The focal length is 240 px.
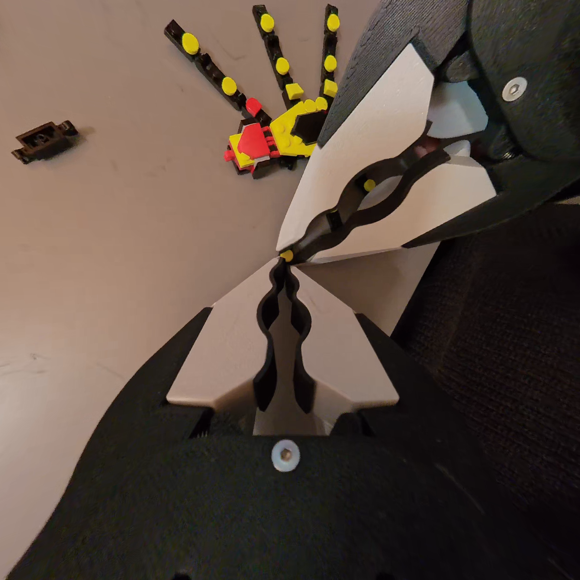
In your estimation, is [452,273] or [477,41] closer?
[477,41]

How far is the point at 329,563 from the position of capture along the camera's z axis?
0.038 metres

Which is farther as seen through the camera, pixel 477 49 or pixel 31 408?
pixel 31 408

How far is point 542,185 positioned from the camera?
0.301 ft

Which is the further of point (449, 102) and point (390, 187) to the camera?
point (390, 187)

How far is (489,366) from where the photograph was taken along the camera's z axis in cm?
16.3

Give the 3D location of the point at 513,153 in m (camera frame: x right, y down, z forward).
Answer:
(0.083, -0.051, 0.091)

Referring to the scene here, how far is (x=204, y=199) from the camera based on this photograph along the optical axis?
0.463ft

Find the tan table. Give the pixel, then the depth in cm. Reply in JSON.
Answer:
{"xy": [125, 250], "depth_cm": 12.7}

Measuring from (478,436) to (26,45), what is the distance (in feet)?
1.045

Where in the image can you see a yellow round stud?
(286, 255)

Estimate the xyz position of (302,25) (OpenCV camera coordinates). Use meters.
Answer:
(0.008, -0.175, 0.160)

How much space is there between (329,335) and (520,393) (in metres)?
0.152

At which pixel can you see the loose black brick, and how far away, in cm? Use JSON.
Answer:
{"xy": [44, 141], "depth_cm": 10.9}

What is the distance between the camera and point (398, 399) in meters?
0.065

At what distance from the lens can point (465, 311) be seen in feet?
0.600

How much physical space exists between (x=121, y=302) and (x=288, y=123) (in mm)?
134

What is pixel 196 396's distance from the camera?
0.065 metres

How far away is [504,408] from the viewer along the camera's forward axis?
0.499 feet

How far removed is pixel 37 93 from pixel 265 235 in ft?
0.408
